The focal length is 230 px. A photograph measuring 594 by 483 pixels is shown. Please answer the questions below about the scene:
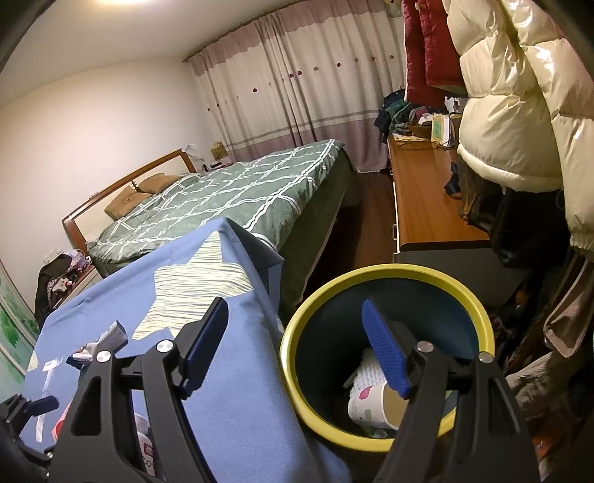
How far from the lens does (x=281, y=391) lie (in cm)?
15.6

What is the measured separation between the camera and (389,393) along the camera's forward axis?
174mm

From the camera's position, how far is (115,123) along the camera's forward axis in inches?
70.87

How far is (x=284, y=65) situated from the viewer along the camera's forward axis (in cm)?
224.5

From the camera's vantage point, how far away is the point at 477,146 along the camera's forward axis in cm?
22.6

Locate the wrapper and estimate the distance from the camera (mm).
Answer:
[111, 336], 221 mm

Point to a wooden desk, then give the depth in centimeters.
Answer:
[423,208], 61.6 centimeters

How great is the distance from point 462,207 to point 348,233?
129.0 cm

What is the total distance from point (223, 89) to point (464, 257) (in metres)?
3.474

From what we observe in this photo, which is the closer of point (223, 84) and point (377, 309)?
point (377, 309)

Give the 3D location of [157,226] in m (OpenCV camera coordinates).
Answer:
(-0.925, -0.116, 1.350)

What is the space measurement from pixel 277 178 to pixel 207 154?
2469 millimetres

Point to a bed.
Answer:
(230, 190)

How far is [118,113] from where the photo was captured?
5.904 feet

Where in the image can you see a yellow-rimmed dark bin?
[293, 357]

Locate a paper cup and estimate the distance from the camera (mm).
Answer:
(375, 407), 175 mm

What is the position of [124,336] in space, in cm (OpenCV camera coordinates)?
(-23.5, 12.9, 23.0)

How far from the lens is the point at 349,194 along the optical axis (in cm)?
239.4

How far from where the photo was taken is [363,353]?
341 mm

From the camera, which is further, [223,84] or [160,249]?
[223,84]

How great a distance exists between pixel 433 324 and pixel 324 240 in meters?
1.008

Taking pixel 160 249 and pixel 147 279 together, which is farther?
pixel 160 249
